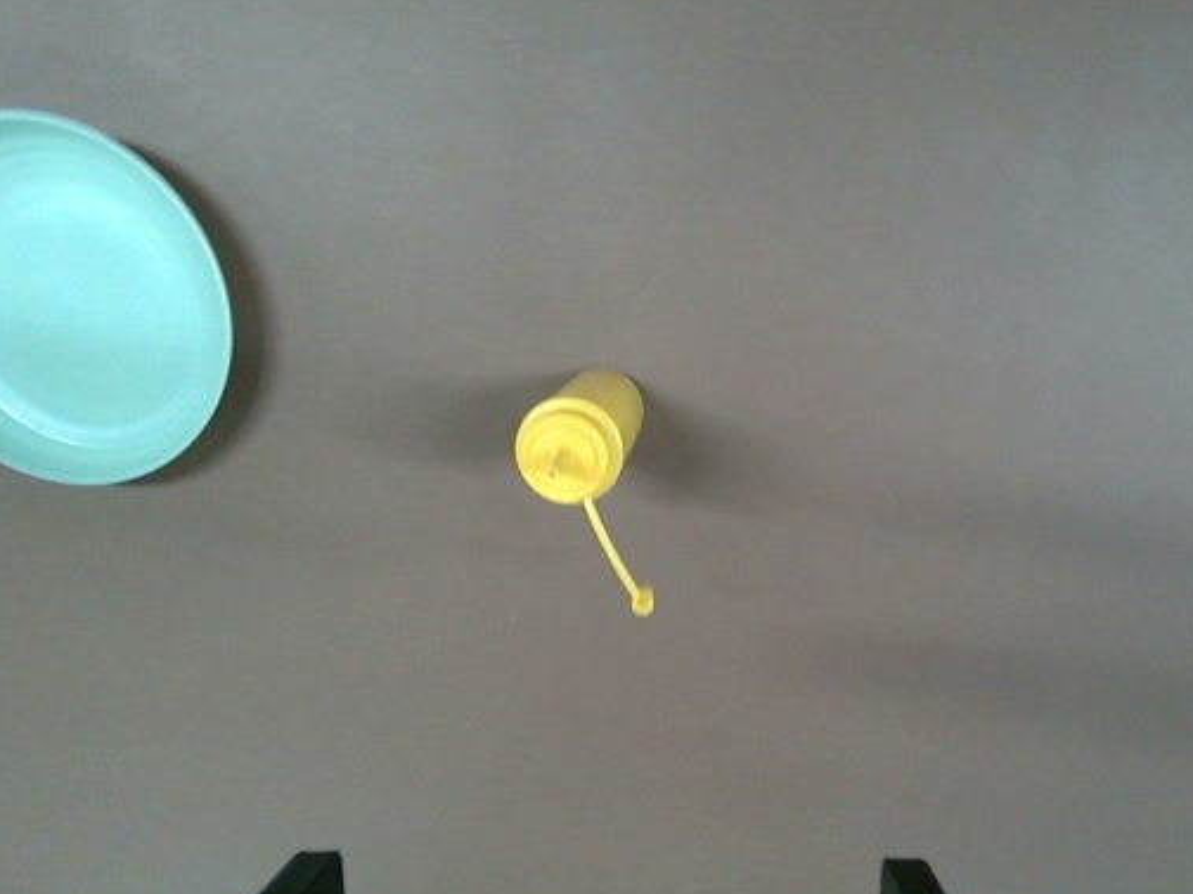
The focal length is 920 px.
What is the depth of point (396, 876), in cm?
63.9
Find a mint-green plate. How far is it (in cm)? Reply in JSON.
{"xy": [72, 292], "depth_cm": 51.8}
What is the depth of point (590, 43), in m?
0.475
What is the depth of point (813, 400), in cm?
52.6
